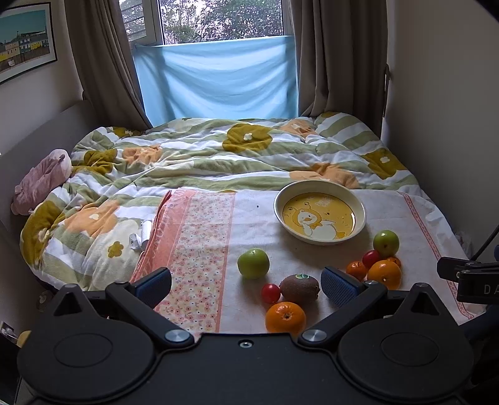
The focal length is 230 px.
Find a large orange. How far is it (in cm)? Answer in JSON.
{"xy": [284, 316], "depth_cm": 29.4}
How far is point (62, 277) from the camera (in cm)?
60.3
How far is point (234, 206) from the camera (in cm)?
54.4
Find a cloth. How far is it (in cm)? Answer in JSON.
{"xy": [342, 37], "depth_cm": 97.4}
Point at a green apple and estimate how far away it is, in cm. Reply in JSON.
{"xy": [253, 263], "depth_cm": 37.2}
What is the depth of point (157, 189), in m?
0.972
